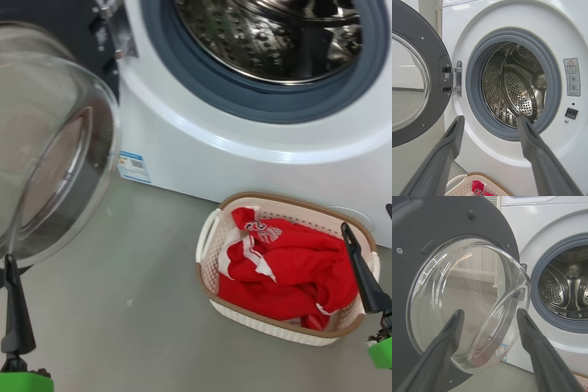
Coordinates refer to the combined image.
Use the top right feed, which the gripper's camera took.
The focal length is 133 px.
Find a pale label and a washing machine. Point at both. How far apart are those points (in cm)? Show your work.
Pale label: pixel (571, 77), depth ≈ 28.4 cm
Washing machine: pixel (585, 32), depth ≈ 24.1 cm
Offset in the image plane ≈ 7.8 cm
Depth offset = 28.4 - 24.1 = 4.3 cm
Straight-line distance = sqrt(offset in the image plane^2 + depth offset^2) = sqrt(7.8^2 + 4.3^2) = 8.9 cm
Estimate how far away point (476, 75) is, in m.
0.516
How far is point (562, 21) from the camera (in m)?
0.267
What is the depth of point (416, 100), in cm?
45.1
